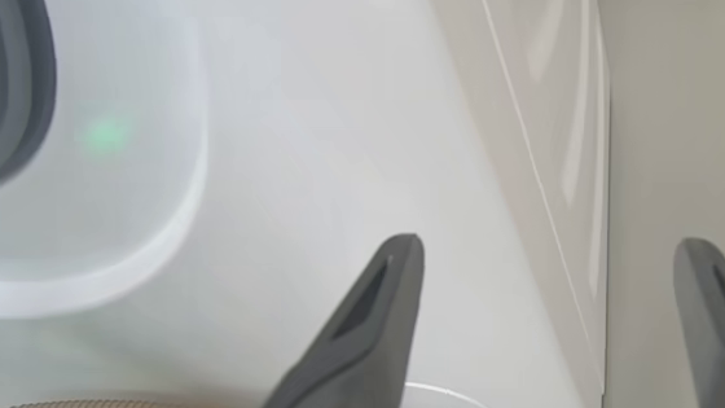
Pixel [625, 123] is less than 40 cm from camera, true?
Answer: No.
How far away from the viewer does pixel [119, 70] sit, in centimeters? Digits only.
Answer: 26.5
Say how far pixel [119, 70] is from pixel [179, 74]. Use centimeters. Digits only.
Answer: 2.9
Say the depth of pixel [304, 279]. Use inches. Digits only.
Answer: 12.2
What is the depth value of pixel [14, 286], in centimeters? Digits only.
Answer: 41.6
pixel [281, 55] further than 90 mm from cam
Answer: Yes.
